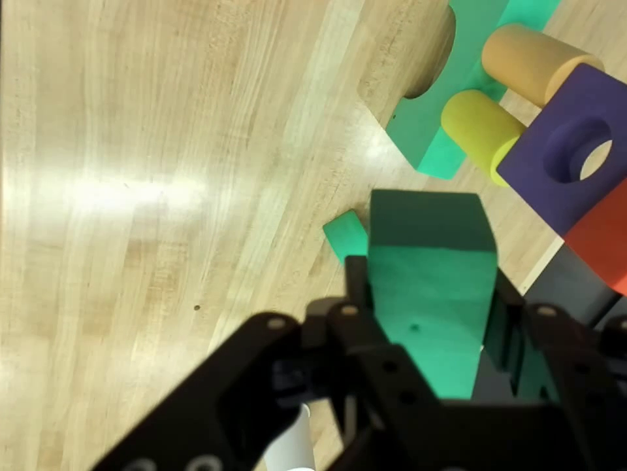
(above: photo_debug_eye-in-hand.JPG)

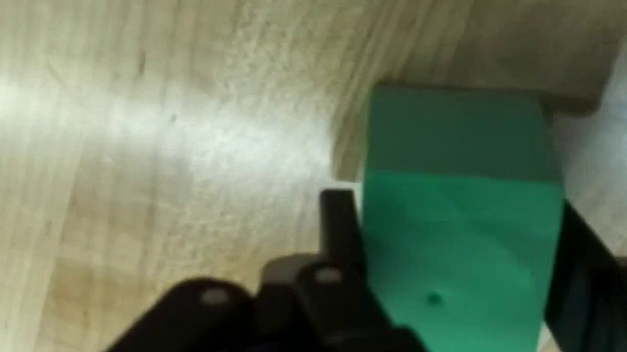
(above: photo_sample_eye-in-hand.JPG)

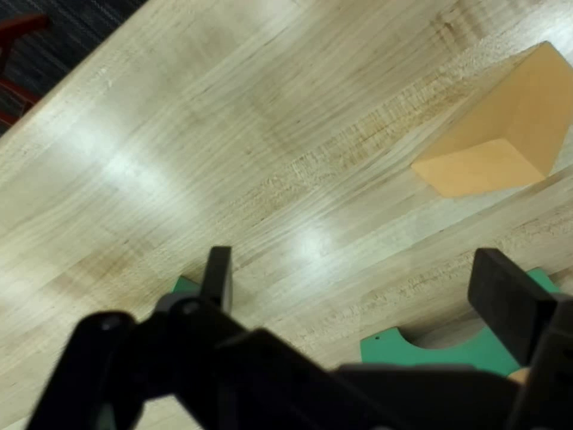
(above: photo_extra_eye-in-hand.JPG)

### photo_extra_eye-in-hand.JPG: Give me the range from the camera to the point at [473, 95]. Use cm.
Roughly 27.4 cm.

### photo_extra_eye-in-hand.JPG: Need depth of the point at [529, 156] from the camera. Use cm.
Roughly 23.9 cm.

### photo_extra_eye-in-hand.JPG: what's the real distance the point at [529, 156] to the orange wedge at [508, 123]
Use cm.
Roughly 2.1 cm.

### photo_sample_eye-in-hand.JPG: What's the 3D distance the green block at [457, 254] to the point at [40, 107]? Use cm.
Roughly 10.9 cm.

